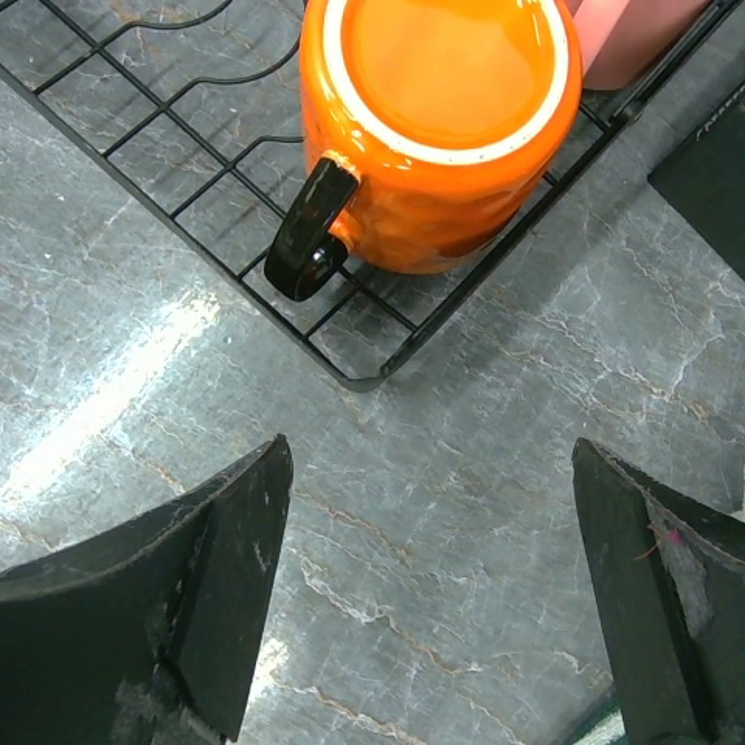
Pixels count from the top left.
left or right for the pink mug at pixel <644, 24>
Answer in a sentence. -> To reach the pink mug at pixel <644, 24>, the hand has to go right.
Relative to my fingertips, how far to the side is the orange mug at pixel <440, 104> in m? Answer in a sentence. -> Relative to the jaws, the side-to-side position of the orange mug at pixel <440, 104> is 0.003 metres to the right.
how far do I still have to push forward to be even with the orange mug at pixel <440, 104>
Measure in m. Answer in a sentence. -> Only counting the approach direction, the orange mug at pixel <440, 104> is forward of the fingertip plane by 0.087 metres.
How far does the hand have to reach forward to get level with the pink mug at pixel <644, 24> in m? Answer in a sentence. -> Measured along the approach axis, the fingertips are short of the pink mug at pixel <644, 24> by 0.155 metres.
